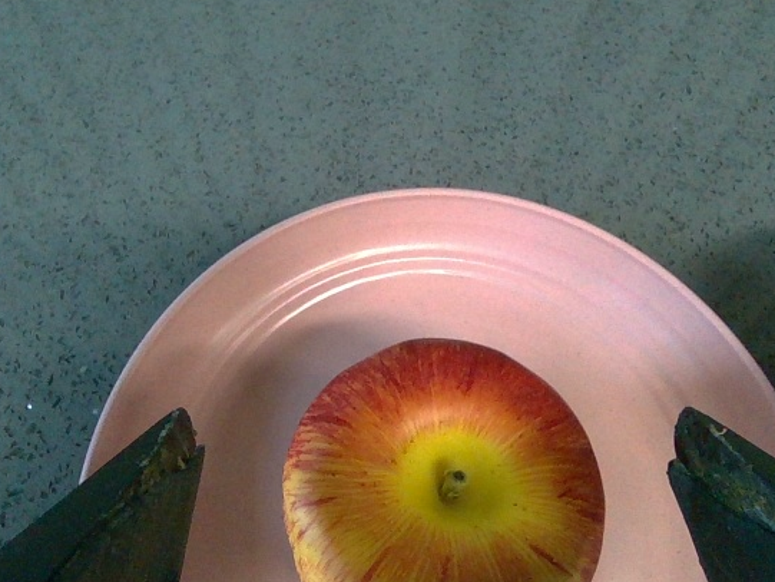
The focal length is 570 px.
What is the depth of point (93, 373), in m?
0.192
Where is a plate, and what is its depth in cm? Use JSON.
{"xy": [360, 274], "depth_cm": 19.7}
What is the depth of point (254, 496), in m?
0.166
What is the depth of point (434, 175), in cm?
24.0
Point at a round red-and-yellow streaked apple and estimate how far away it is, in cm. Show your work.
Position in the image: (441, 485)
Endpoints: (284, 485), (600, 485)
Span in pixels = 600 − 284 = 316 px
Real span ≈ 6.4 cm
Depth = focal length × real span ÷ span in pixels = 570 × 6.4 ÷ 316 = 11.5 cm
